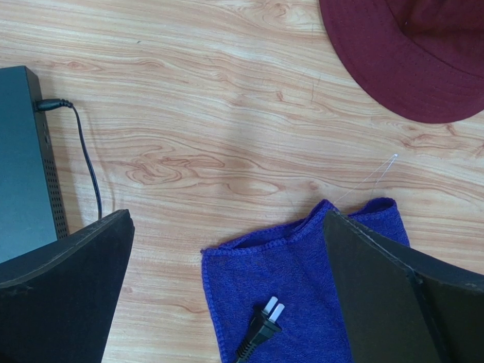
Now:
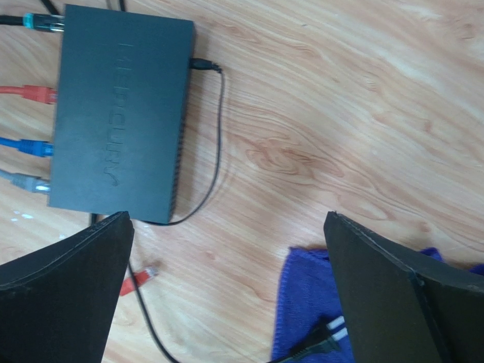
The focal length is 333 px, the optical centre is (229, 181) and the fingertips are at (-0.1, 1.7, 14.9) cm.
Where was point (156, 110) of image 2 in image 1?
[14, 161]
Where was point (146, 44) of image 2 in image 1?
out of view
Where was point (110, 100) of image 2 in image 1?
out of view
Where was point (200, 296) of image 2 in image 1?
[131, 336]
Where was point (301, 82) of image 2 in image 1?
[155, 93]
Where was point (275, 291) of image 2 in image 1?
[203, 300]
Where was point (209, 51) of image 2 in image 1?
[56, 90]
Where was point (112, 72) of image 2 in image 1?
out of view
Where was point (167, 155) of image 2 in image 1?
[40, 202]
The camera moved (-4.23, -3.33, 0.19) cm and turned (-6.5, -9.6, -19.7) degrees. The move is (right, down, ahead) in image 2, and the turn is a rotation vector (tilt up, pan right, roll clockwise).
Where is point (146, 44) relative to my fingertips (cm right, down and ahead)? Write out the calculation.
In image 1: out of view, so can't triangulate
Depth ≈ 25.3 cm
Right of the camera ≈ -6.3 cm
Down from the camera ≈ -10.6 cm
Offset = (right, down, depth) − fingertips = (-6.3, -10.6, 25.3) − (-0.1, 1.7, 14.9) = (-6.2, -12.3, 10.4) cm
Would the fingertips close on that exact spot? no
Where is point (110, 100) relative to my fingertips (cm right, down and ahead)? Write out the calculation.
In image 1: out of view, so can't triangulate
Depth ≈ 26.0 cm
Right of the camera = (x − centre x) × depth ÷ focal length = (110 − 229) × 26.0 ÷ 333 = -9.3 cm
Down from the camera = (y − centre y) × depth ÷ focal length = (100 − 181) × 26.0 ÷ 333 = -6.3 cm
Offset = (right, down, depth) − fingertips = (-9.3, -6.3, 26.0) − (-0.1, 1.7, 14.9) = (-9.2, -8.0, 11.1) cm
Would the fingertips close on that exact spot? no
